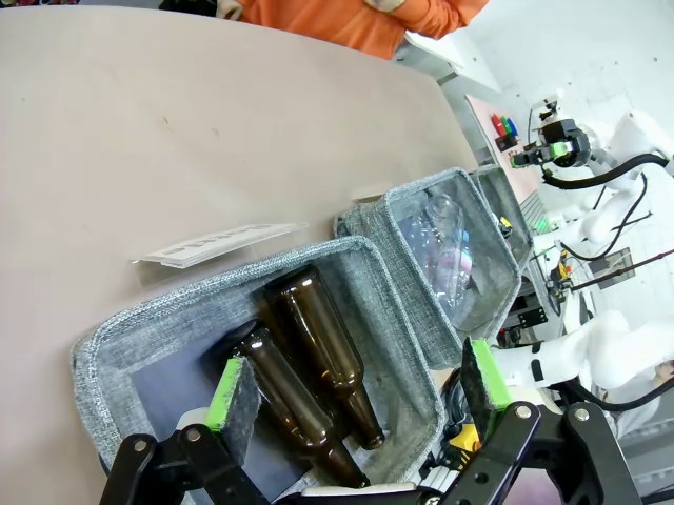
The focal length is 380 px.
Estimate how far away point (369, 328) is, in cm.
38.6
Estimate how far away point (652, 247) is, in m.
2.144
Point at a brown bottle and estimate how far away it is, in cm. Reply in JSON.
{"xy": [300, 302], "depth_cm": 32.3}
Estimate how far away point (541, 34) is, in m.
2.076
